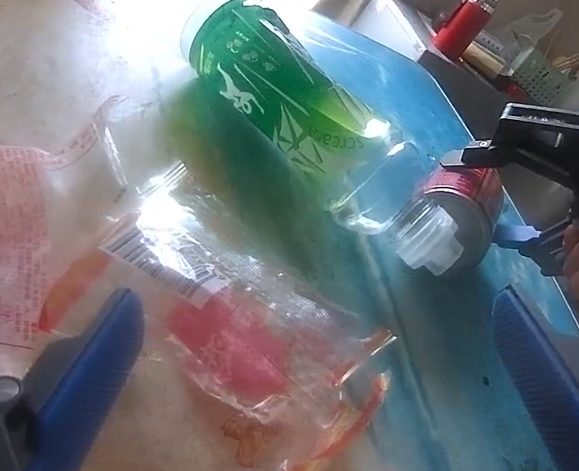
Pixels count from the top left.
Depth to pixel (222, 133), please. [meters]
About 0.312 m from the camera.
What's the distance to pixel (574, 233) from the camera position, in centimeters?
I'd estimate 26.5 cm.
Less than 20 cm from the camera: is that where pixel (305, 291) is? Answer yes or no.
No.
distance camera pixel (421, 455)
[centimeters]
Looks like 23.5 cm.
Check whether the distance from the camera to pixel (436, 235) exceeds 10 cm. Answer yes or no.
Yes.
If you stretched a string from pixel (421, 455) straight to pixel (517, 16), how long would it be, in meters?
~1.426 m
